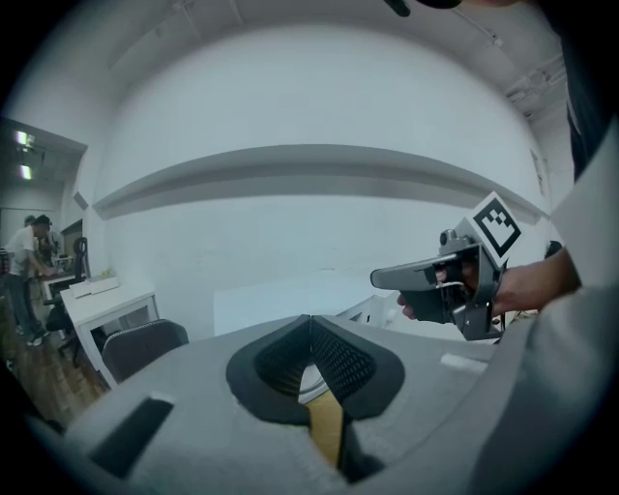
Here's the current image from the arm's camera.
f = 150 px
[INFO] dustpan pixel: Not in view.
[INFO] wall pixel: (309, 207)
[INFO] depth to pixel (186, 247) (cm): 65.8
